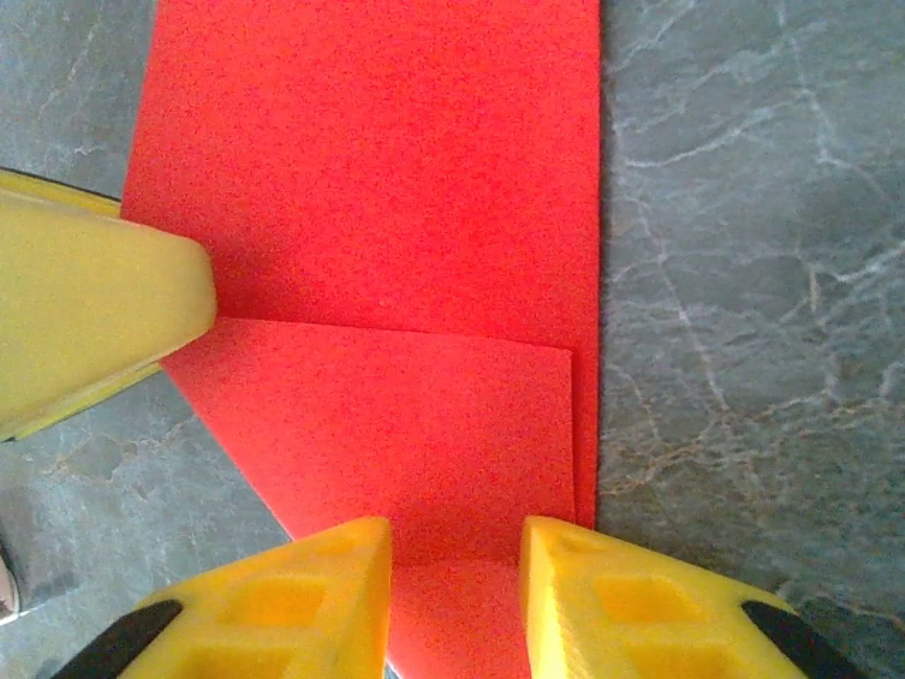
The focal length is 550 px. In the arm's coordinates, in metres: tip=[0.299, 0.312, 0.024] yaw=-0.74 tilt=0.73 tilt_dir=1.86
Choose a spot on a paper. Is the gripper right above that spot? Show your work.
Paper: at (412, 410)
Going straight down, the gripper lands at: (461, 542)
Offset right in the image: about -0.010 m
Offset up in the image: about 0.021 m
Image right, in the arm's axes = (cos(yaw), sin(yaw)) = (cos(-0.74), sin(-0.74)) = (0.738, -0.674)
Image up, in the arm's axes = (-sin(yaw), cos(yaw)) = (0.674, 0.738)
Move = offset right * image right + offset up * image up = -0.010 * (0.738, -0.674) + 0.021 * (0.674, 0.738) = (0.007, 0.022) m
Goal = tip + move = (0.299, 0.312) + (0.007, 0.022) = (0.306, 0.334) m
Length of the move = sqrt(0.007^2 + 0.022^2) = 0.023 m
Lined up (within 0.02 m)? 0.023 >= 0.02, so no
